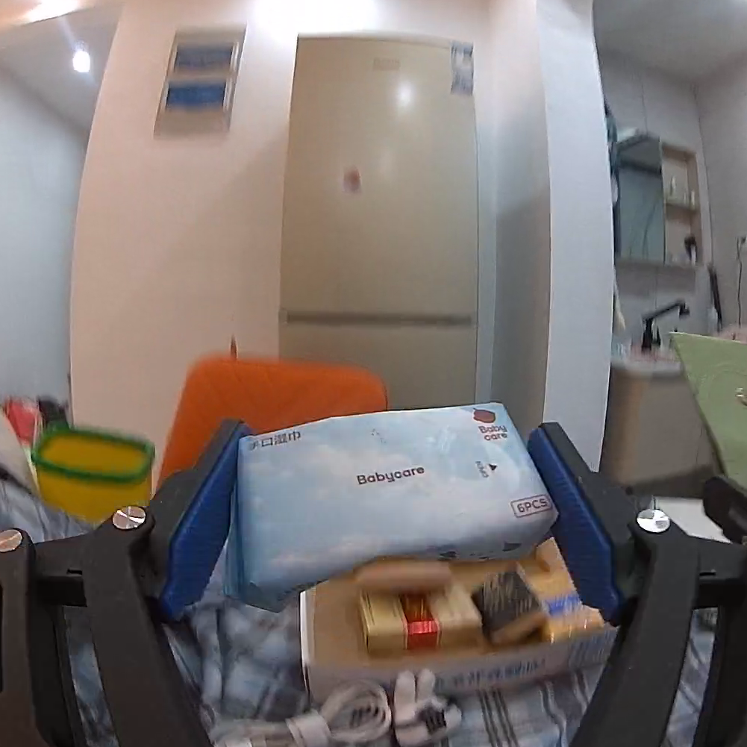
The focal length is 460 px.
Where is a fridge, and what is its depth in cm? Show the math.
Location: (378, 233)
Endpoints: (284, 220), (478, 225)
Span in the image = sqrt((478 - 284)**2 + (225 - 220)**2) = 194 px
Actual span ~ 51.8 cm
Depth = focal length * actual span / span in the image = 460 * 51.8 / 194 = 122.8 cm
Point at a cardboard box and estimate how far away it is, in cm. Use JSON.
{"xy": [336, 657], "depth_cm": 26.5}
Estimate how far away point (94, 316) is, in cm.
155.3
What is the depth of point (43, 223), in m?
2.640
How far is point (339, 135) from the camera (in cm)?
117.2
